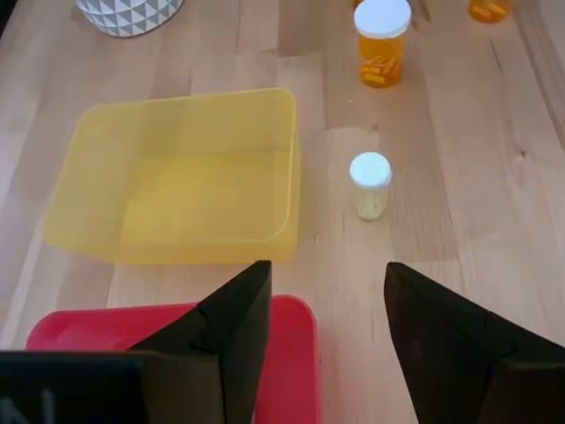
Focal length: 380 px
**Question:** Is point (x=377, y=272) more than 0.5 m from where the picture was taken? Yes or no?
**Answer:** no

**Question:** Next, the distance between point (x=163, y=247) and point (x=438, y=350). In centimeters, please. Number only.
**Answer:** 22.5

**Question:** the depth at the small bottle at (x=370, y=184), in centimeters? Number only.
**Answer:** 25.2

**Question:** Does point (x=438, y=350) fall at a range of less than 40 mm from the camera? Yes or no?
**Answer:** no

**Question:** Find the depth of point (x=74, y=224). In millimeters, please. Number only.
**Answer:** 299

